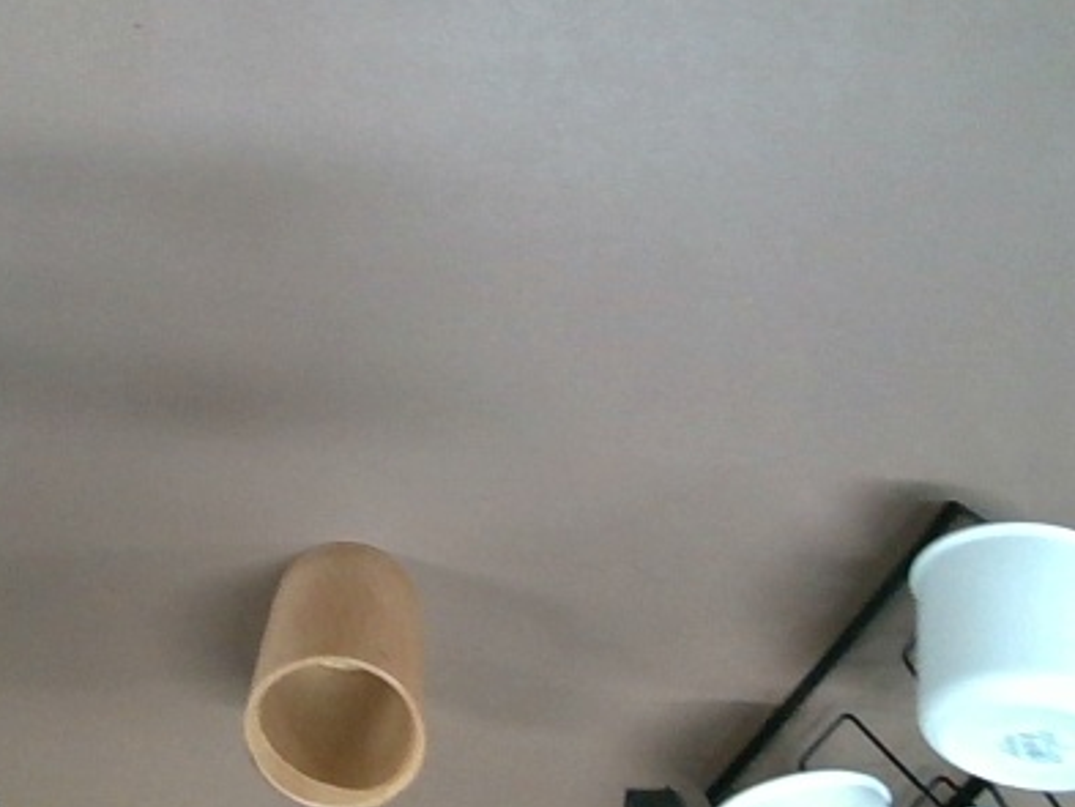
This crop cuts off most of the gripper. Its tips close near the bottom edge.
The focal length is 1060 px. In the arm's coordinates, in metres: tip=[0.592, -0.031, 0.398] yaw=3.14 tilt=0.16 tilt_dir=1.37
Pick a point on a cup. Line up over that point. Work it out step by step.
Cup: pixel (1032, 701)
Going straight down, the gripper lands at: (382, 321)
Gap right in the picture ~ 0.270 m
Gap up in the picture ~ -0.133 m
Picture right, in the arm's axes = (cos(yaw), sin(yaw)) = (cos(3.14), sin(3.14)) = (-1.000, 0.002)
Picture up, in the arm's axes = (-sin(yaw), cos(yaw)) = (-0.002, -1.000)
Move = gap right * picture right + gap up * picture up = 0.270 * (-1.000, 0.002) + (-0.133) * (-0.002, -1.000) = (-0.270, 0.134) m
Goal = tip + move = (0.592, -0.031) + (-0.270, 0.134) = (0.322, 0.103) m
Distance to move = sqrt((-0.270)**2 + 0.134**2) = 0.301 m
Lined up already (within 0.02 m)? 0.301 >= 0.02, so no
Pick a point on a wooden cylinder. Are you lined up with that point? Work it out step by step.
Wooden cylinder: pixel (335, 707)
Going straight down, the gripper lands at: (382, 321)
Gap right in the picture ~ -0.027 m
Gap up in the picture ~ -0.192 m
Picture right, in the arm's axes = (cos(yaw), sin(yaw)) = (cos(3.14), sin(3.14)) = (-1.000, 0.002)
Picture up, in the arm's axes = (-sin(yaw), cos(yaw)) = (-0.002, -1.000)
Move = gap right * picture right + gap up * picture up = -0.027 * (-1.000, 0.002) + (-0.192) * (-0.002, -1.000) = (0.027, 0.192) m
Goal = tip + move = (0.592, -0.031) + (0.027, 0.192) = (0.619, 0.161) m
Distance to move = sqrt(0.027**2 + 0.192**2) = 0.194 m
Lined up (within 0.02 m)? 0.194 >= 0.02, so no
